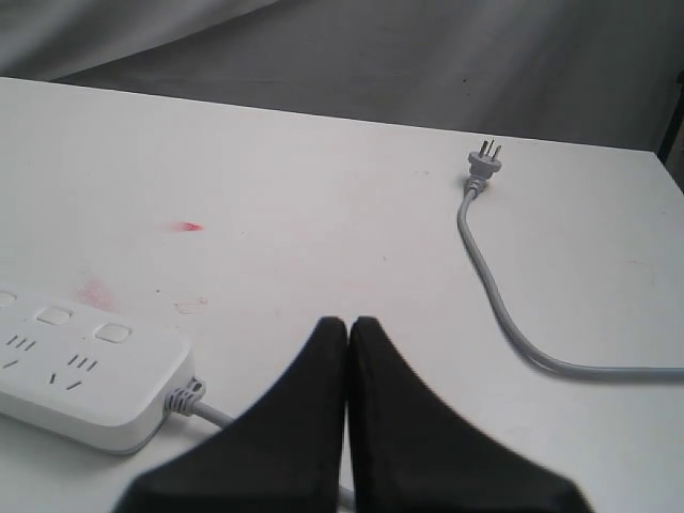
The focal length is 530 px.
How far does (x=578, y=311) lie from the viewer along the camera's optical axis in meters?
0.404

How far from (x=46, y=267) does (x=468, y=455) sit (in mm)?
419

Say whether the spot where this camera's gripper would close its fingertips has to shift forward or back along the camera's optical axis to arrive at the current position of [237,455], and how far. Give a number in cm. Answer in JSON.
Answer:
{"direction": "back", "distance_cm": 5.8}

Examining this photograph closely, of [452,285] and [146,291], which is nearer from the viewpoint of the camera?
[146,291]

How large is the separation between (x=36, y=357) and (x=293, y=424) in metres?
0.281

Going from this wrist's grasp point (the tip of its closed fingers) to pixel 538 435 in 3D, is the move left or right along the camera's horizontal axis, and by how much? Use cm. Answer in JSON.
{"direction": "right", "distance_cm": 11.4}

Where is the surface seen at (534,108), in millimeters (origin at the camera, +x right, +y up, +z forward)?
(428, 279, 1172)

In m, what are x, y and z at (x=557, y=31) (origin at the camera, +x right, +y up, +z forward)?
(0.439, 0.414, 1.082)

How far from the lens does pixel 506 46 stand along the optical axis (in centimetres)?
111.3

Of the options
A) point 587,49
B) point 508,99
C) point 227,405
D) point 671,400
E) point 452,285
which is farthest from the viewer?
point 508,99

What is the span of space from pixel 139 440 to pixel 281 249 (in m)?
0.195

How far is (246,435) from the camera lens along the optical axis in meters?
0.069

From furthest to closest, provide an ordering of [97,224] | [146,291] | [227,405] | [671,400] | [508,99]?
[508,99] → [97,224] → [146,291] → [671,400] → [227,405]

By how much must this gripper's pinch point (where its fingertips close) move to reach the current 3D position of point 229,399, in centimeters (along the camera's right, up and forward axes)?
(-6.9, -6.5, 19.7)

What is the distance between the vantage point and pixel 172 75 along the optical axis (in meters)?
1.229

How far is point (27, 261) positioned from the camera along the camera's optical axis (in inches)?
16.18

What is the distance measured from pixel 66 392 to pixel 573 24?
1120 mm

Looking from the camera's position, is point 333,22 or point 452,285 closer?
point 452,285

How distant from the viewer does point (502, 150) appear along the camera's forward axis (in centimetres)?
63.8

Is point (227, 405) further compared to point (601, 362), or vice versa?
point (601, 362)

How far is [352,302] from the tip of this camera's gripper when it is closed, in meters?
0.276

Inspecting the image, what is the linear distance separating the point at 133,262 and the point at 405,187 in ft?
0.904

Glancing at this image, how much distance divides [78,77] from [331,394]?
1.381 metres

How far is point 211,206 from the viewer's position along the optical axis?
1.620ft

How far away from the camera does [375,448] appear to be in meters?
0.066

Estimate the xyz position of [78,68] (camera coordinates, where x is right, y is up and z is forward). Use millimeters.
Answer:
(-613, 387, 1241)

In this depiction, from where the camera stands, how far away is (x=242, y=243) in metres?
0.450
